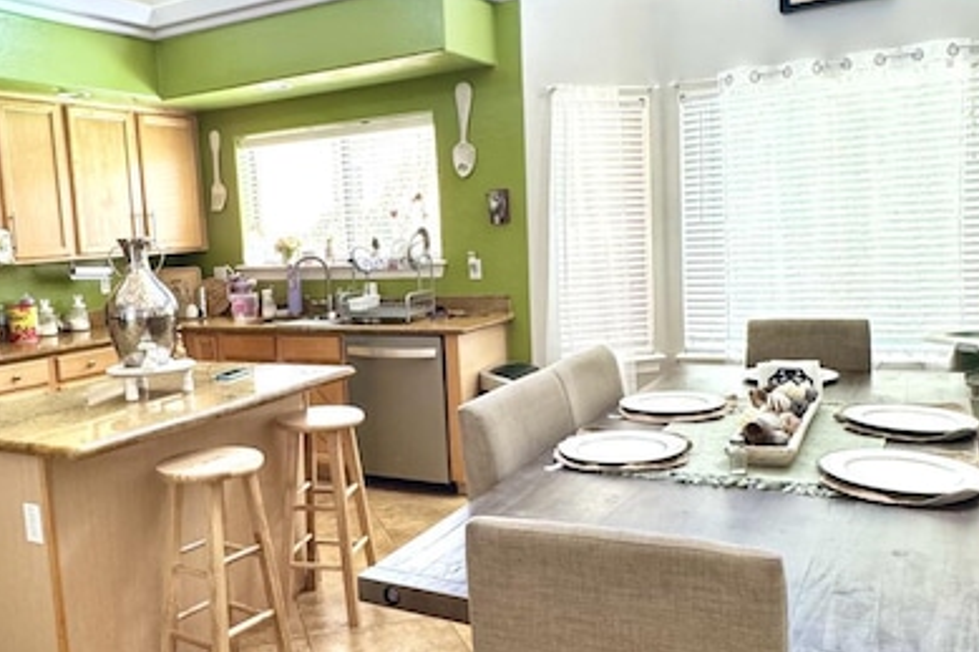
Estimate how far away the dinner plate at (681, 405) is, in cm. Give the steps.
Opposite edges: (618, 407), (729, 407)
Physical size ≈ 33.2 cm
Size in pixels = 729 − 618 = 111 px
Focal length ≈ 870 px
Depth = focal length × physical size ÷ size in pixels = 870 × 33.2 ÷ 111 = 260.2 cm
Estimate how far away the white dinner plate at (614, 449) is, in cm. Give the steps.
Opposite edges: (555, 450), (690, 449)
Physical size ≈ 33.6 cm
Size in pixels = √((690 − 555)² + (450 − 449)²) = 135 px
Depth = focal length × physical size ÷ size in pixels = 870 × 33.6 ÷ 135 = 216.5 cm
